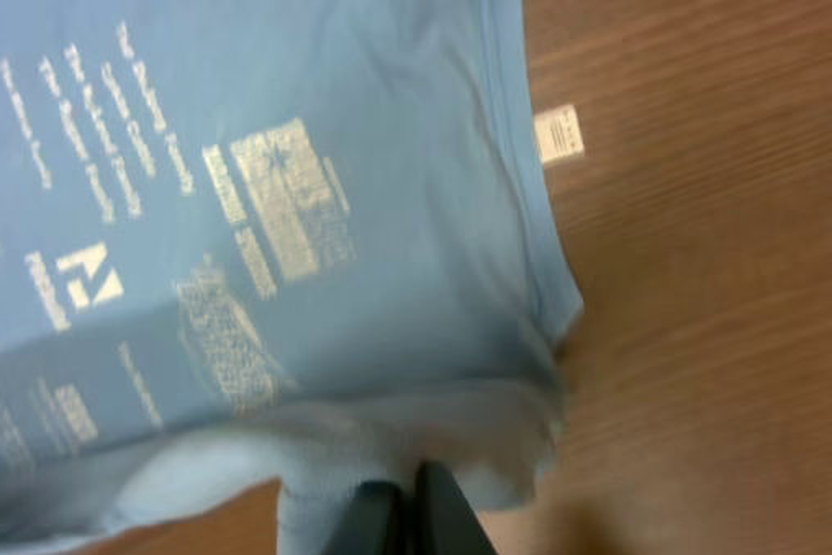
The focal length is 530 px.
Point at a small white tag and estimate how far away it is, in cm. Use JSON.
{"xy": [560, 141], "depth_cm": 29.4}
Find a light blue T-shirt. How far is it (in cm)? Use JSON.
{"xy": [221, 228], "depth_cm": 33.7}
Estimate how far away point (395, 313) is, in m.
0.33
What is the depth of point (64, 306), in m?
0.37
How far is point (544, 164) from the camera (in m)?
0.30
